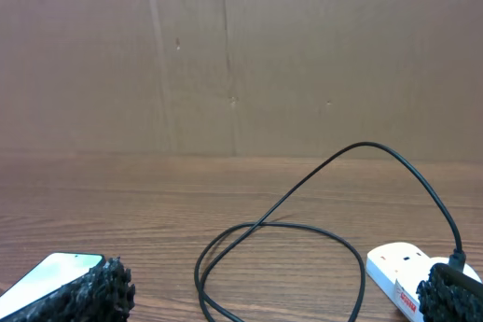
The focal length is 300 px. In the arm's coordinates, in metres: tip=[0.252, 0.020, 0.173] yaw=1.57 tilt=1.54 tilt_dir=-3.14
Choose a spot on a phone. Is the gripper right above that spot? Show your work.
Phone: at (62, 267)
Spot straight below the gripper: below the picture
Gap right in the picture ≈ -0.260 m
Gap up in the picture ≈ 0.188 m
Picture right, in the arm's axes = (cos(yaw), sin(yaw)) = (cos(1.57), sin(1.57)) = (0.001, 1.000)
Picture up, in the arm's axes = (-sin(yaw), cos(yaw)) = (-1.000, 0.001)
Move = gap right * picture right + gap up * picture up = -0.260 * (0.001, 1.000) + 0.188 * (-1.000, 0.001) = (-0.188, -0.260) m
New position = tip + move = (0.252, 0.020) + (-0.188, -0.260) = (0.064, -0.240) m
Distance to move = sqrt((-0.188)^2 + (-0.260)^2) = 0.321 m
Lined up (within 0.02 m)? 0.321 >= 0.02, so no
